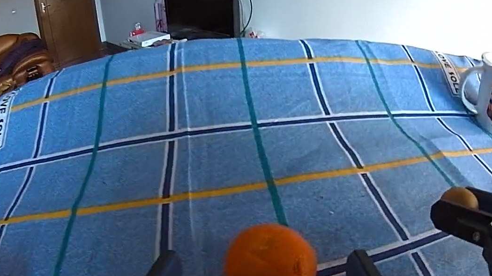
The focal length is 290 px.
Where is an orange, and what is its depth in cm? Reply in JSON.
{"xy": [272, 265], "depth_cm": 12.7}
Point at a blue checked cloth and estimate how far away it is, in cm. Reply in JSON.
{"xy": [126, 157], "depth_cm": 23.3}
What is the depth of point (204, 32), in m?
1.53
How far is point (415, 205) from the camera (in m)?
0.20
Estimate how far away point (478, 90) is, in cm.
29.7
